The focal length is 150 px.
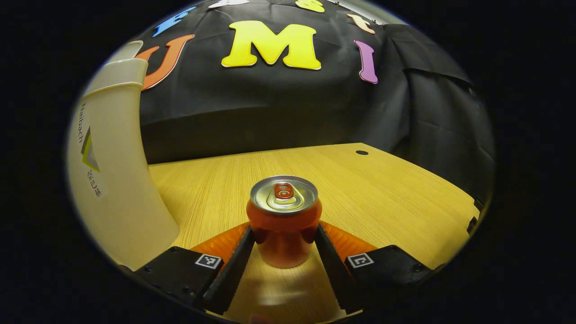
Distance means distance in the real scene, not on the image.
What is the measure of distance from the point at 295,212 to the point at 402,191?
0.32 m

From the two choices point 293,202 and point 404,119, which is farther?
point 404,119

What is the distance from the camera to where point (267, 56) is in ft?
1.07

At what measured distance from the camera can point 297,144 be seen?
525mm

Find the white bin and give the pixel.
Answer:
(112, 180)

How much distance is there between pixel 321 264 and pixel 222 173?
1.086 feet

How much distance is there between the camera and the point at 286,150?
0.51m

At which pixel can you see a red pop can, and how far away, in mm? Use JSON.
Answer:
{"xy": [283, 225], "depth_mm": 91}

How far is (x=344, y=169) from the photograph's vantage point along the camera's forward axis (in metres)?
0.38

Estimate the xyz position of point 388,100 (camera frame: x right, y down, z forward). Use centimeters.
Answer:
(51.3, -37.6, 52.8)

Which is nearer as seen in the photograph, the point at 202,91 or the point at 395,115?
the point at 202,91

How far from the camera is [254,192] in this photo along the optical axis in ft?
0.35

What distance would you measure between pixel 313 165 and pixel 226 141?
29.7cm

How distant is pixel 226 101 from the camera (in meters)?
0.36

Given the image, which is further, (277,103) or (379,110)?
(379,110)

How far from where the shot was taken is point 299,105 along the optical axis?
43.9 centimetres

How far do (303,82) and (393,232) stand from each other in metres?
0.50

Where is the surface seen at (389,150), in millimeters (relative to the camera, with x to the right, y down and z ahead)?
(579, -100, 665)

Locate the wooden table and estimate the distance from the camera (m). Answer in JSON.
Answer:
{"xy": [396, 194], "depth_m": 0.255}

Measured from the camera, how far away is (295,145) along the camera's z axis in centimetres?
52.6
